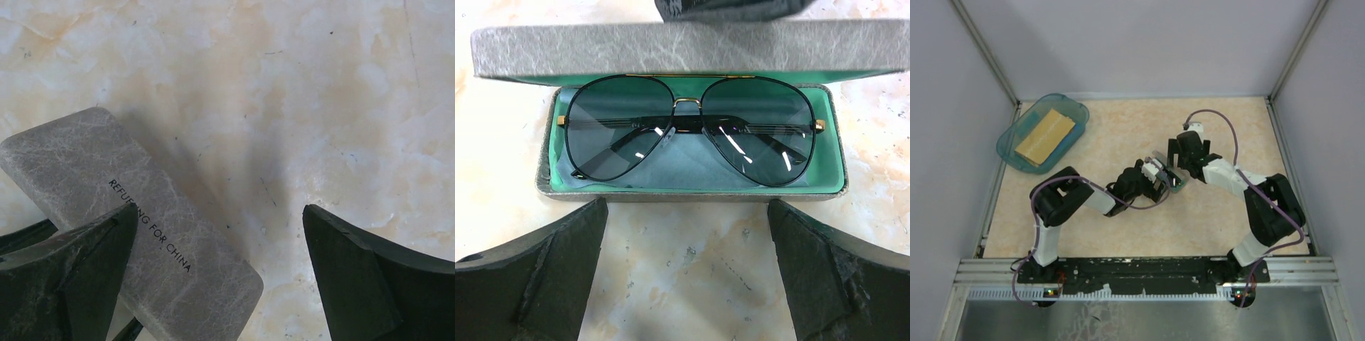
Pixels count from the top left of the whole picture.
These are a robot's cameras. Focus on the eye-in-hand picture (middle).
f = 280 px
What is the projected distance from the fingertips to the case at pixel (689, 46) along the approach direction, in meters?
0.013 meters.
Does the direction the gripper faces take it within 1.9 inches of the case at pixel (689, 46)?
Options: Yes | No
No
